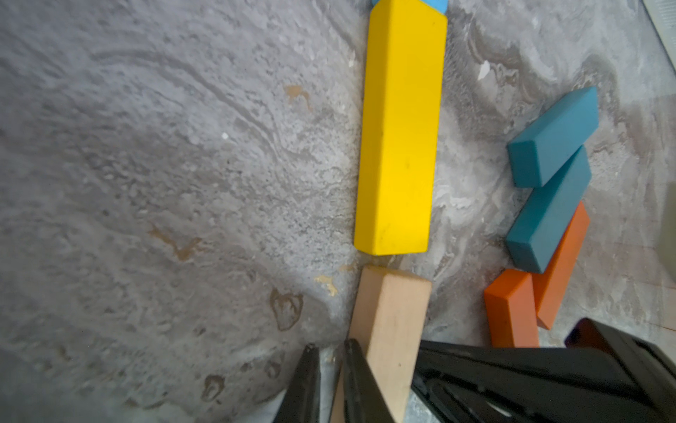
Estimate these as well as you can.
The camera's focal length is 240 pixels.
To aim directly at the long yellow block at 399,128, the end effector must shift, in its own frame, up.
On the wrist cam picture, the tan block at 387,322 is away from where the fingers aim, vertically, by 0.5 in up.
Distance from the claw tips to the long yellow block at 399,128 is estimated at 3.3 in.
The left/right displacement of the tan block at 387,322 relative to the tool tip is 0.8 in right.
